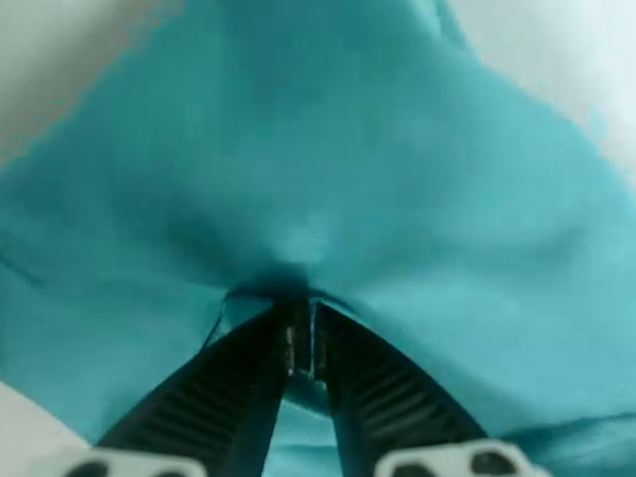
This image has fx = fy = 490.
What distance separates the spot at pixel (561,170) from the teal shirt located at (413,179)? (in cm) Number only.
3.7
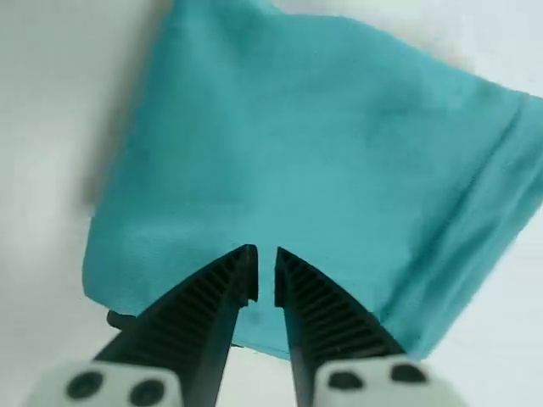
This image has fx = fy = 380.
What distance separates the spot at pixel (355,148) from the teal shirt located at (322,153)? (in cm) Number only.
1.7
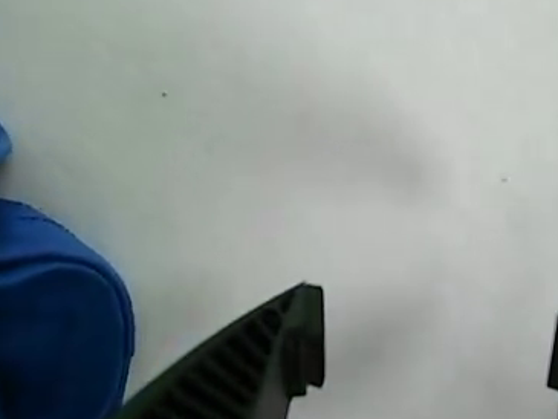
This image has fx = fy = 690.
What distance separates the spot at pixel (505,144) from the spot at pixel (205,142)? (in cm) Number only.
6.9
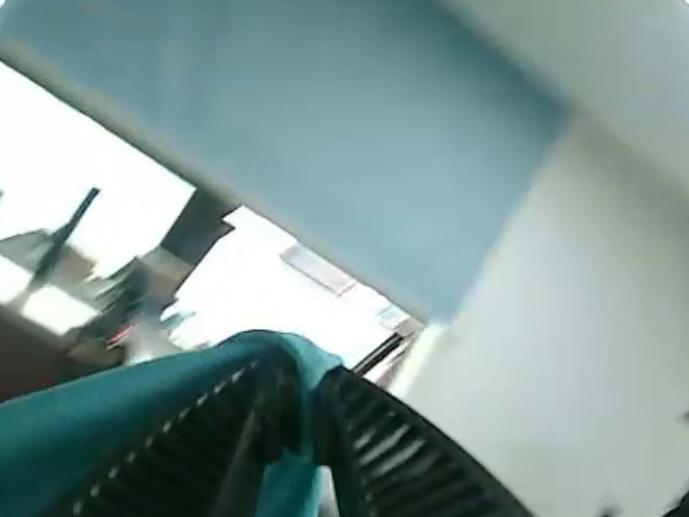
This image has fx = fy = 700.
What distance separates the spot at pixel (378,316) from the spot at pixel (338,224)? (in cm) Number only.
40.8
